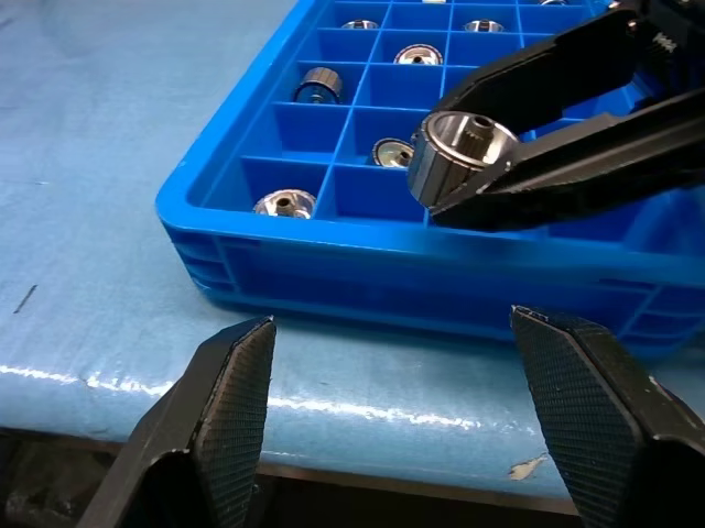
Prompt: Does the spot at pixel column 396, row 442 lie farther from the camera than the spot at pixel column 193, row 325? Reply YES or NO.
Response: NO.

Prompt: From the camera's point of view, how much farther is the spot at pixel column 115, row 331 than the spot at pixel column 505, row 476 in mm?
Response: About 52 millimeters.

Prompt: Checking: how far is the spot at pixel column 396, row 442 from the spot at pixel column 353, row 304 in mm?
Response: About 61 millimeters.

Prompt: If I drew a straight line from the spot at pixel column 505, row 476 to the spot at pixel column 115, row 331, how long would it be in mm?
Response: About 196 millimeters.

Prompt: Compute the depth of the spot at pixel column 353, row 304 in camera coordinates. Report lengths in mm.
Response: About 194 millimeters.

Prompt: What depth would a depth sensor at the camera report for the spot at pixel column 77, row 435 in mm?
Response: About 197 millimeters.

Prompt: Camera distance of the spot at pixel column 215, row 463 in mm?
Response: About 66 millimeters.

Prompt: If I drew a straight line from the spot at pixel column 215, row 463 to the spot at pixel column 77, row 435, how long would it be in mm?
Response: About 175 millimeters.

